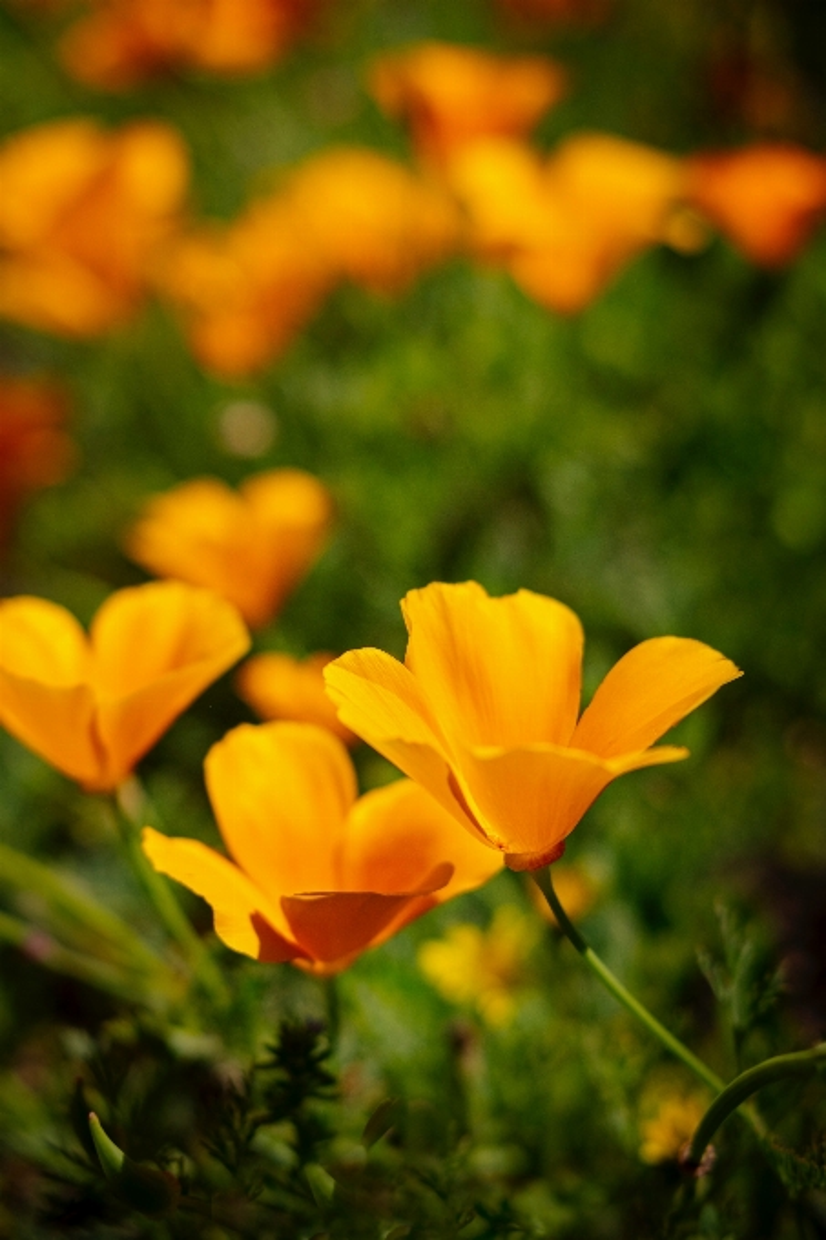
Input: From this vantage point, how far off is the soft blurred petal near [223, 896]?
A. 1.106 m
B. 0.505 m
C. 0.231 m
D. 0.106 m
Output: C. 0.231 m
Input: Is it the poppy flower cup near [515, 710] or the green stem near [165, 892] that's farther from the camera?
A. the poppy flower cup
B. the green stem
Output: B. the green stem
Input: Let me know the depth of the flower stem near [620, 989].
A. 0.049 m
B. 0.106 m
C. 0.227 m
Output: C. 0.227 m
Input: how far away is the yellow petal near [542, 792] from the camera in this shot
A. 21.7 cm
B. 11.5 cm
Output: A. 21.7 cm
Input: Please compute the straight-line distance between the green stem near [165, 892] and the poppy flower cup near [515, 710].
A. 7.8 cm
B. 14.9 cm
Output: A. 7.8 cm
